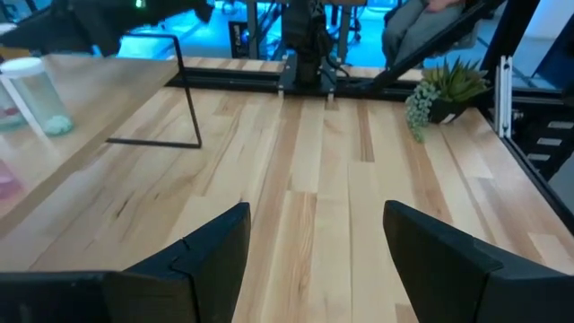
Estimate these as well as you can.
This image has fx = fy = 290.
Relative to where the hand is now, is the bottle seen at (x=22, y=70) left or right?
=> left
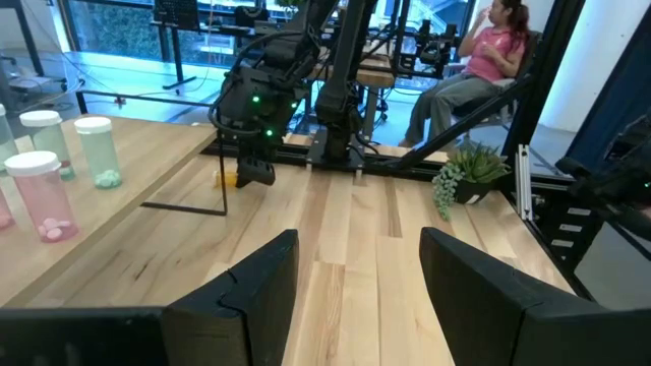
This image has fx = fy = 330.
Relative to where the hand is now, is the bottle seen at (x=33, y=167) left or right?
=> left
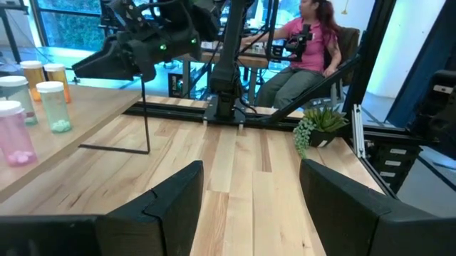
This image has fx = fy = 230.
Relative to where the hand is now, is the bottle seen at (x=16, y=146) left or right?
=> left
